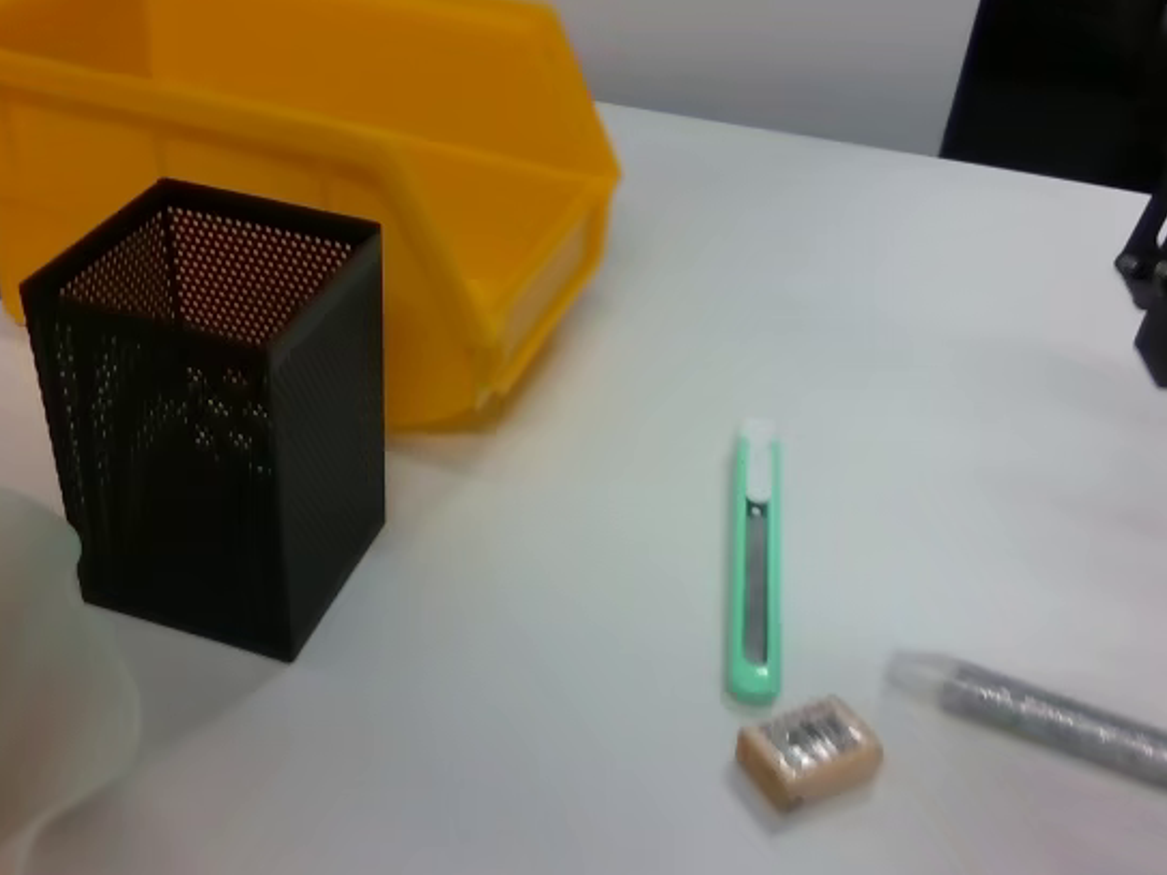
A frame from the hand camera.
The breadth of the pen holder near (x=274, y=409) is about 9.4 cm.
The camera is separated from the pen holder near (x=274, y=409) by 32.5 cm.
